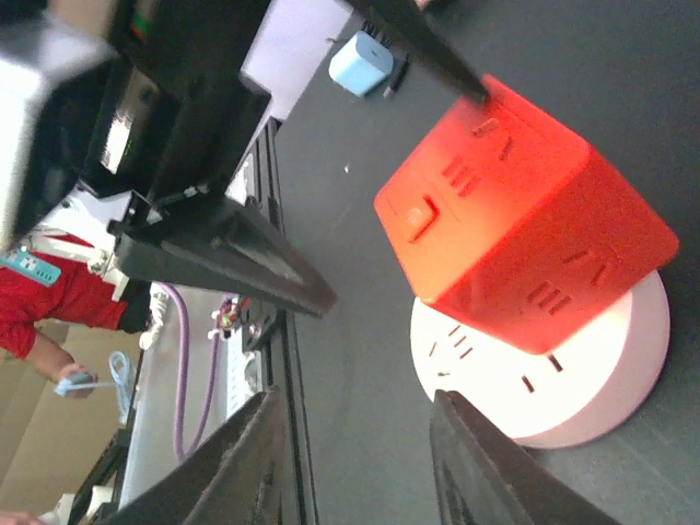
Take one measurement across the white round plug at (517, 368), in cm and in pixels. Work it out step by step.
Real size ≈ 9.3 cm
Opposite edges: (421, 380), (665, 352)
Size in pixels = √((665 - 421)² + (380 - 352)²) = 246 px
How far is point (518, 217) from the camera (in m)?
0.108
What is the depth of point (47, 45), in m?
0.083
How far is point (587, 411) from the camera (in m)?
0.138
